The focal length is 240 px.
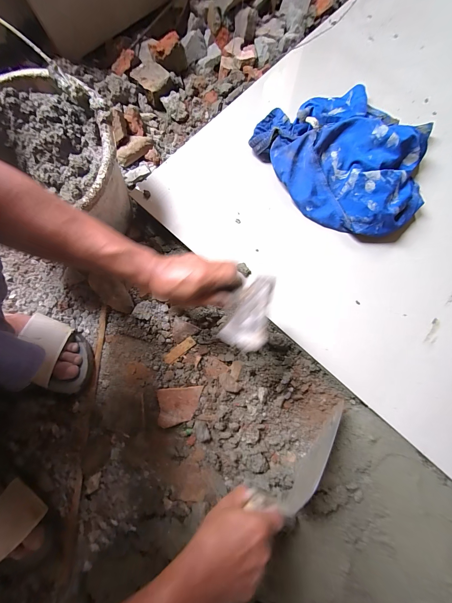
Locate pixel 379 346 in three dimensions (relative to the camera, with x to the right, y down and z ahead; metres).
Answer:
(0.274, 0.080, 0.425)

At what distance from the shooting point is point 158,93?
574mm

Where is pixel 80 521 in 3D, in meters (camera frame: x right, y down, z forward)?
(-0.251, 0.379, 0.411)

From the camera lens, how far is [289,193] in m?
0.473

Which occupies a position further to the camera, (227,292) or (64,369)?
(64,369)

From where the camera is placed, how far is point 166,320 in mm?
477

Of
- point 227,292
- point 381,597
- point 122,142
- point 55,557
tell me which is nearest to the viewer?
point 227,292

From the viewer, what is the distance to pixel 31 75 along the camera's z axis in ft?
1.280

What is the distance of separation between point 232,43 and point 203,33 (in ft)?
0.289

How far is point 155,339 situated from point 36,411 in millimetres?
248

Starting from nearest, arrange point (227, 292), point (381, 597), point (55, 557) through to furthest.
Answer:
point (227, 292), point (381, 597), point (55, 557)

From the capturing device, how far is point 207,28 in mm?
638

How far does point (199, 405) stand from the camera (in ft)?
1.437

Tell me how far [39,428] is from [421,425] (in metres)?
0.667

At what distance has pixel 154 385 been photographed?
45.2 centimetres

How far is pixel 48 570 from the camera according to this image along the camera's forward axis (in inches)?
15.50

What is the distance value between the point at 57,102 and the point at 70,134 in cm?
4.9

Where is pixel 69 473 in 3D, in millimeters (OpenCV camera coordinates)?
(-281, 309, 428)

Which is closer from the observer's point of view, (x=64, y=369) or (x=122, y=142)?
(x=64, y=369)

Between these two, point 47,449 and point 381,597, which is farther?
point 47,449

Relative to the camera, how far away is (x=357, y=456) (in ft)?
1.279

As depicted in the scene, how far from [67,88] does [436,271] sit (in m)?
0.682

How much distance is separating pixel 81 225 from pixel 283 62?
62.2 cm
